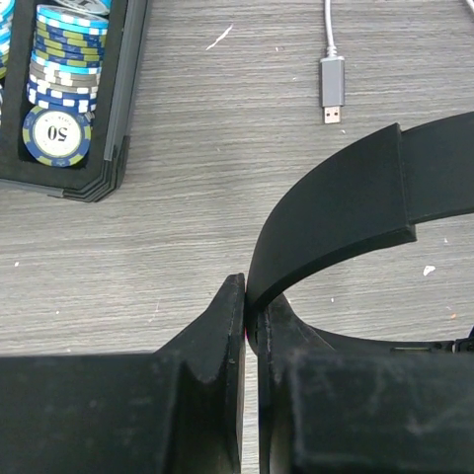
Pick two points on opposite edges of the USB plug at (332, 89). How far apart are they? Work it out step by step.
Real span ≈ 4.7 cm
Edges: (332, 56), (332, 122)
Apparent span = 122 - 56 = 66 px
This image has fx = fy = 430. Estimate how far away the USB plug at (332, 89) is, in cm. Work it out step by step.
Depth = focal length · real span / apparent span = 430 · 4.7 / 66 = 30.6 cm
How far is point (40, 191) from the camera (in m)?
0.257
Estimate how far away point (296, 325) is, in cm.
10.0
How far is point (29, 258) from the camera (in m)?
0.310
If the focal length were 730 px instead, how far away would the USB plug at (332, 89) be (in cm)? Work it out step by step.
Depth = focal length · real span / apparent span = 730 · 4.7 / 66 = 52.0 cm
